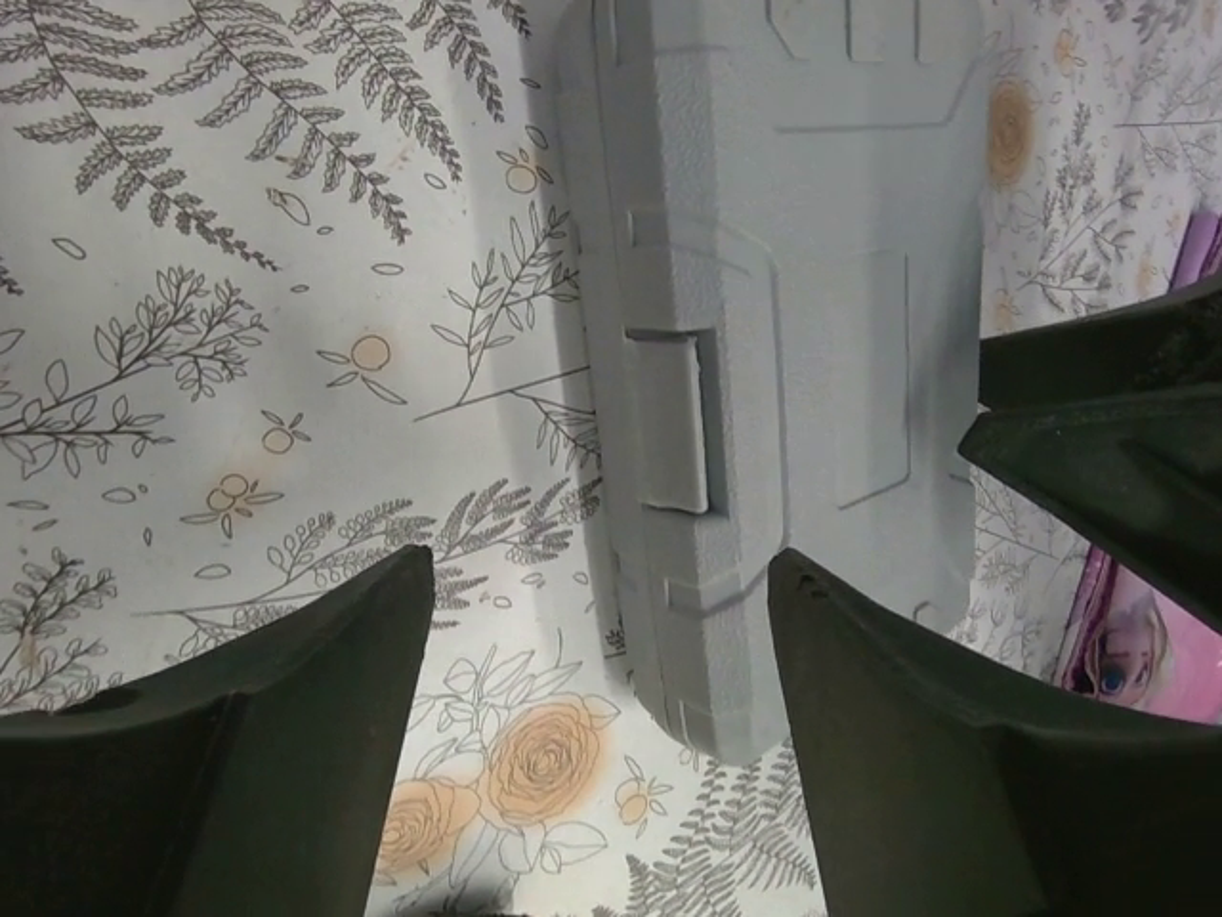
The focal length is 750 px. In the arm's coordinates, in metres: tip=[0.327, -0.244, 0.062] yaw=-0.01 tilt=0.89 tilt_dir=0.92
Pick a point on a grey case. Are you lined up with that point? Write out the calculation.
Grey case: at (774, 161)
Where the gripper would land if it went straight down: (482, 509)
Error right in the image ≈ 0.046 m
Error up in the image ≈ 0.081 m
Image right, in the arm's axes = (cos(yaw), sin(yaw)) = (cos(-0.01), sin(-0.01)) = (1.000, -0.010)
Image up, in the arm's axes = (-sin(yaw), cos(yaw)) = (0.010, 1.000)
Move = error right × image right + error up × image up = 0.046 × (1.000, -0.010) + 0.081 × (0.010, 1.000) = (0.047, 0.081) m
Target = tip + move = (0.327, -0.244) + (0.047, 0.081) = (0.374, -0.163) m
Length of the move = √(0.047² + 0.081²) = 0.094 m
Lined up (within 0.02 m)? 0.094 ≥ 0.02, so no
